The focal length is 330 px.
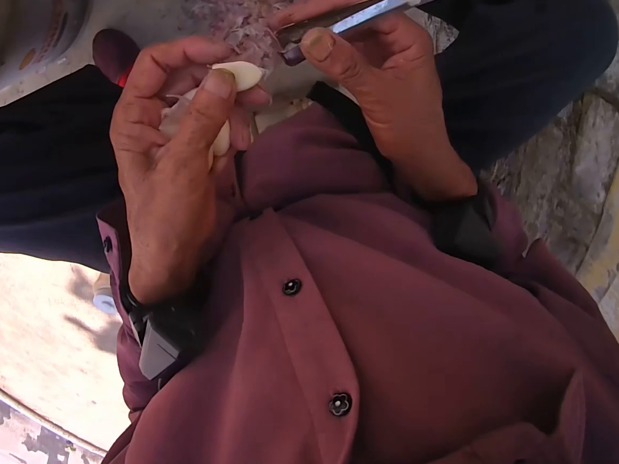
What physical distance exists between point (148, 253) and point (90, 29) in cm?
55.7

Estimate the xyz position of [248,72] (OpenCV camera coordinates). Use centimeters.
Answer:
(-3.0, -8.3, 15.5)

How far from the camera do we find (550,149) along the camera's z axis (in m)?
1.01

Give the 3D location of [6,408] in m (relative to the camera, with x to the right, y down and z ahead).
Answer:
(-1.897, 1.348, 1.267)

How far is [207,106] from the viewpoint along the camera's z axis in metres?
0.15

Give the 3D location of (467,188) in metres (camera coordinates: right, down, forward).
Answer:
(0.118, -0.027, 0.223)

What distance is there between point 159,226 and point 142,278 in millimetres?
49

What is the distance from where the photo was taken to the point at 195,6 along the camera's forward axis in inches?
18.34

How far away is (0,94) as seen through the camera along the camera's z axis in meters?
0.42

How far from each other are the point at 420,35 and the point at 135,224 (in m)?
0.20

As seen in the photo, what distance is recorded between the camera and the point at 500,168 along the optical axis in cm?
129.6

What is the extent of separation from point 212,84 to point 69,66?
566 mm

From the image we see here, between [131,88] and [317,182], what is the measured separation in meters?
0.19

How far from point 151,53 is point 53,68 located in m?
0.56

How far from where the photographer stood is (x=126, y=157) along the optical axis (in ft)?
0.49

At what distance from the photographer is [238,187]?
0.978 ft

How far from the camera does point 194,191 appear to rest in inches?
6.22

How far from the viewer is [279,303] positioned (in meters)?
0.20
